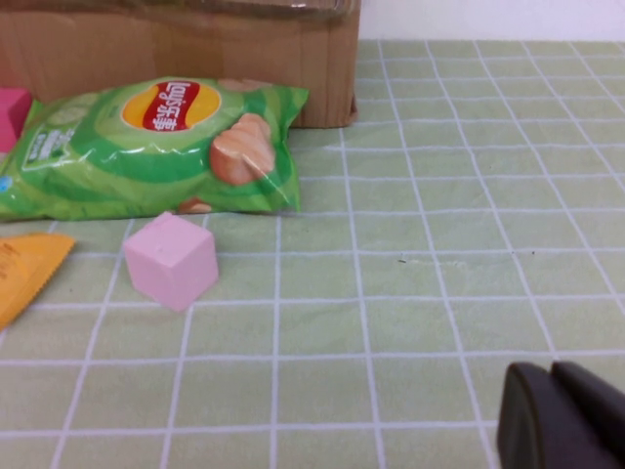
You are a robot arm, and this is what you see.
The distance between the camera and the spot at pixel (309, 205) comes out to 0.41 m.
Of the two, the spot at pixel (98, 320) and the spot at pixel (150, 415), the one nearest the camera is the spot at pixel (150, 415).
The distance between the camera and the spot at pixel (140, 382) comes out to 0.30 m.
